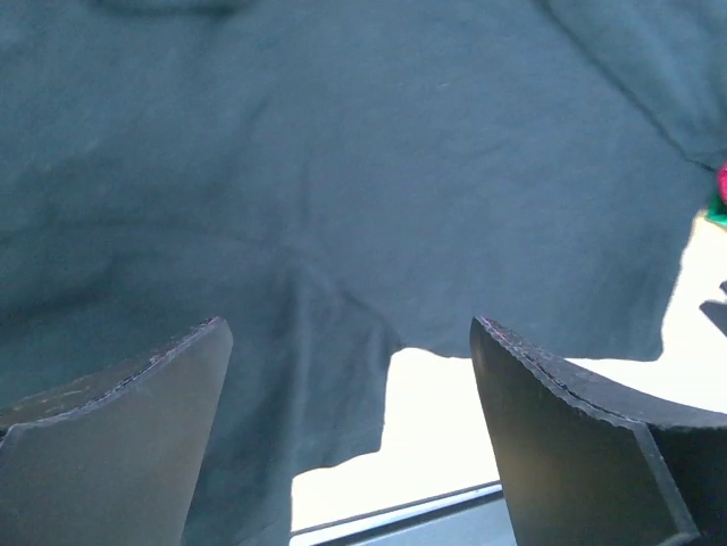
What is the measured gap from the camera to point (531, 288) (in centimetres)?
32.7

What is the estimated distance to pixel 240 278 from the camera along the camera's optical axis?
0.197 m

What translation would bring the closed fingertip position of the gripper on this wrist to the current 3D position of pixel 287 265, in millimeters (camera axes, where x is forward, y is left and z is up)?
(59, 31, 23)

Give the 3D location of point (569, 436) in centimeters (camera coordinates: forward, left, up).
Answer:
(8.1, -3.7, -2.9)

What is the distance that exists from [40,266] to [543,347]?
0.333m

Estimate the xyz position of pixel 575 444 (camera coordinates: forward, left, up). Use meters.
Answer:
(0.078, -0.037, -0.029)

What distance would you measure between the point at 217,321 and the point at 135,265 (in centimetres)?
5.3

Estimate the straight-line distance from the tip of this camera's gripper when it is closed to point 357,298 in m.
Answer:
0.088

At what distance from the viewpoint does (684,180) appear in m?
0.440

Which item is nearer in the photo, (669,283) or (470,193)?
(470,193)

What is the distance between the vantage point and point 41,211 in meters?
0.150

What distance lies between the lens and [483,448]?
341 mm

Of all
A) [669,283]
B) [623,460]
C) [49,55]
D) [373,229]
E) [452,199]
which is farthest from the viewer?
[669,283]

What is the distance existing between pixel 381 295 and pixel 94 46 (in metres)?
0.165

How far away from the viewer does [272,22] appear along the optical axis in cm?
17.9

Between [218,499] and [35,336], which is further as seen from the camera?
[218,499]

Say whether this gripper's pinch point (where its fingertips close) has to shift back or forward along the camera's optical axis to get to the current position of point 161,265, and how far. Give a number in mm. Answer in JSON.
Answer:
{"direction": "forward", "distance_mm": 27}

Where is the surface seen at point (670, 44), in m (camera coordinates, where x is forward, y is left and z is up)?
(0.363, -0.251, 0.193)

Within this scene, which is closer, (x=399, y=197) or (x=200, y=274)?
(x=200, y=274)

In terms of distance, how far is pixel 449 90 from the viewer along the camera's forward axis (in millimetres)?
240

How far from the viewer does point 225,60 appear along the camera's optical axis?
173 mm

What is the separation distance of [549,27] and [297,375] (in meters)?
0.259

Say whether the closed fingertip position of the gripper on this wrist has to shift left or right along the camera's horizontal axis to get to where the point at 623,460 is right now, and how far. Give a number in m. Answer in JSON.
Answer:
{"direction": "right", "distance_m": 0.043}

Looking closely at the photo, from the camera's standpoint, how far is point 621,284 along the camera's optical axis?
0.410m

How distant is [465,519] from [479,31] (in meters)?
0.344

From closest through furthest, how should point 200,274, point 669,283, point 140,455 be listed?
point 140,455 < point 200,274 < point 669,283
